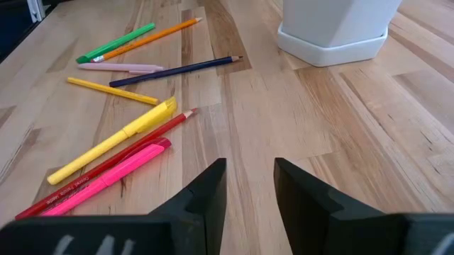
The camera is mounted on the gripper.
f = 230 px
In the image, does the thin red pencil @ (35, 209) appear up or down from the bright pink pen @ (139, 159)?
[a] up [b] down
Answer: b
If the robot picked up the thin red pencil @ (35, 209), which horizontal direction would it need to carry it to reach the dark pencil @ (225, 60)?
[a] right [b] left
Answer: a
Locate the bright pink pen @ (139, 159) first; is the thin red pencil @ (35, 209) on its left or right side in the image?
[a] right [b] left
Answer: b
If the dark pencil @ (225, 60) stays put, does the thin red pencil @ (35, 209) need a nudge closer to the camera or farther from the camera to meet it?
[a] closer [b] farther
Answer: b
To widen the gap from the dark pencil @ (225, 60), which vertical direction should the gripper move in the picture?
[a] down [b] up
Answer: a
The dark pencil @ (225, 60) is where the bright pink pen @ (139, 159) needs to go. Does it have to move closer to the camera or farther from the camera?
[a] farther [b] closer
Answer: a
